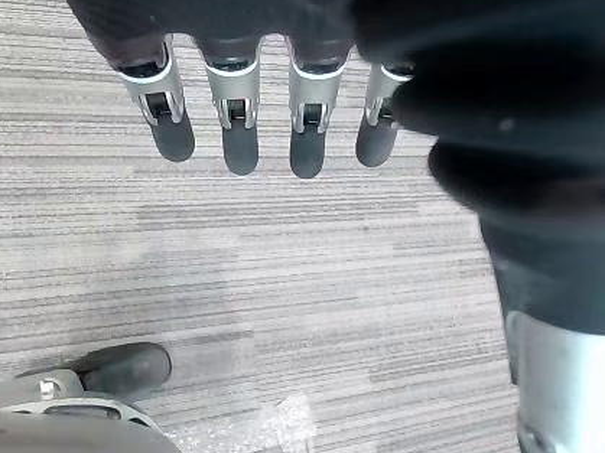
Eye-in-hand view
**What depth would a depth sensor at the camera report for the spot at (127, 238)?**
54.7 centimeters.

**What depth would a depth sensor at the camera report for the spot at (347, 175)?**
66.2 centimeters.

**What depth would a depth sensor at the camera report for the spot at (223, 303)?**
57.6 centimeters.

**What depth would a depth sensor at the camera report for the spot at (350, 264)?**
64.5 centimeters.

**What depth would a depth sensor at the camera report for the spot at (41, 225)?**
51.9 centimeters.

